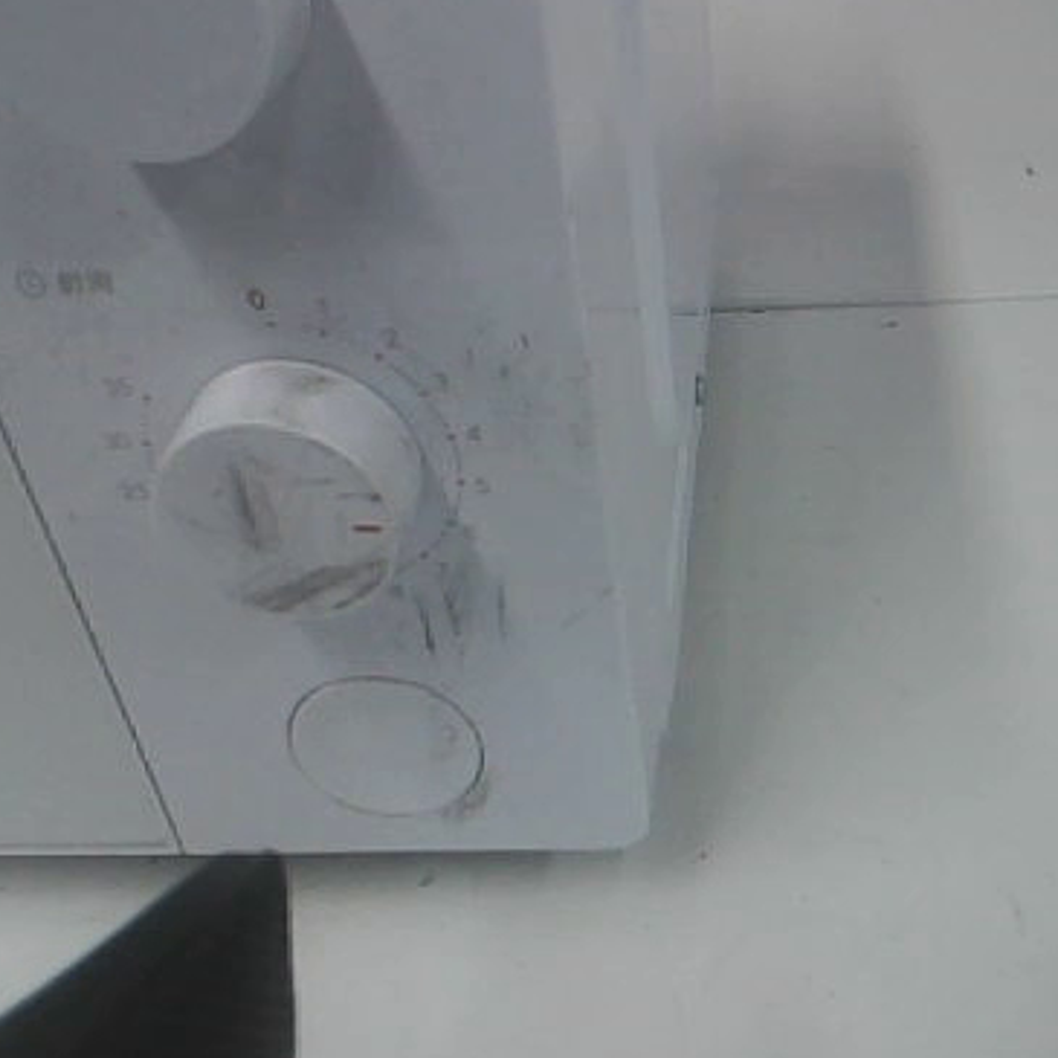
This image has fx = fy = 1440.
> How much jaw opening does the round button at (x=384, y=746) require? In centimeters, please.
~3.5 centimeters
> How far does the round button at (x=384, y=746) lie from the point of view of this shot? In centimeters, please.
~26.5 centimeters
